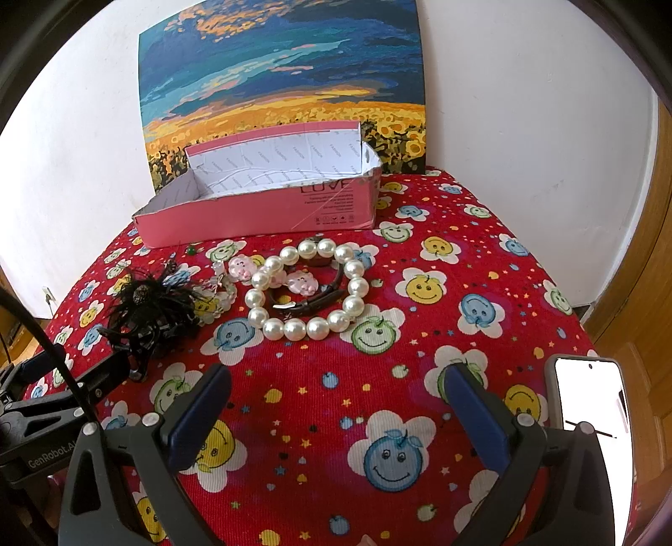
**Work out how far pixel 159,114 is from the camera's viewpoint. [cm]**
29.1 cm, roughly.

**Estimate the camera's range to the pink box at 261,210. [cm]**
Maybe 22.0 cm.

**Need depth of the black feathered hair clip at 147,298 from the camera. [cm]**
Estimated at 13.3 cm.

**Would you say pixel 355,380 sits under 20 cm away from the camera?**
yes

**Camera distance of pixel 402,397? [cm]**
It's roughly 11.6 cm from the lens.

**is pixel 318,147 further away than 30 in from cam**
no

